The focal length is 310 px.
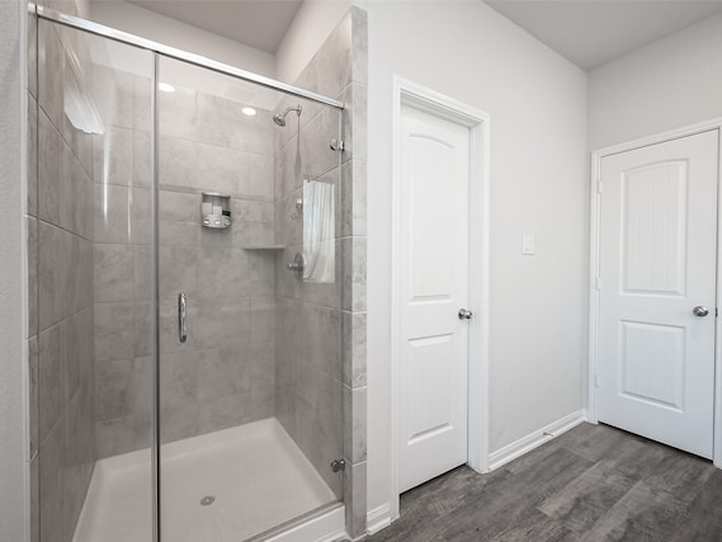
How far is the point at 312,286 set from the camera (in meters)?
1.63

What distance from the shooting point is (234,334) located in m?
1.69

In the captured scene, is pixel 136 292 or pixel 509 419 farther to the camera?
pixel 509 419

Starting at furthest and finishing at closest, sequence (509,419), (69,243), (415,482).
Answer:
(509,419) → (415,482) → (69,243)

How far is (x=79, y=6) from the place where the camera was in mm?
1487

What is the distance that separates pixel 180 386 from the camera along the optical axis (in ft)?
5.03

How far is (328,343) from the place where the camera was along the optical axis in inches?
60.7

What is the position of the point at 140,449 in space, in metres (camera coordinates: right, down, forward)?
(-0.94, 0.76, 1.31)

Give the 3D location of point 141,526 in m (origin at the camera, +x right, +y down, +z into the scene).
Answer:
(-0.87, 1.01, 1.23)

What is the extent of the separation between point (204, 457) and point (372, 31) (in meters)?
2.27

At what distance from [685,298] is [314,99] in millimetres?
2628

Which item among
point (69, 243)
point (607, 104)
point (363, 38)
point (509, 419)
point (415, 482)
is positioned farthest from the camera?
point (607, 104)

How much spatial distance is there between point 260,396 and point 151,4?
250 cm

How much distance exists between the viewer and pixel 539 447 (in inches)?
83.5

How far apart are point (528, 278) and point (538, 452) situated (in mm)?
1140

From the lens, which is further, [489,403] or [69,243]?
[489,403]

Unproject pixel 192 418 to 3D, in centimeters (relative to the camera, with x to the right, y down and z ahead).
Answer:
(-90, 78, 165)

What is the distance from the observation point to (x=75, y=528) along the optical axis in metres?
1.23

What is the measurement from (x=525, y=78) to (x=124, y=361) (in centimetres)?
280

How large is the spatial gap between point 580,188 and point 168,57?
2.80m

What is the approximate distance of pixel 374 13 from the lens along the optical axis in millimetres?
1429

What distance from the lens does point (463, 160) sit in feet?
6.22

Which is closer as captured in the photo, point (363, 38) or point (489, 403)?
point (363, 38)
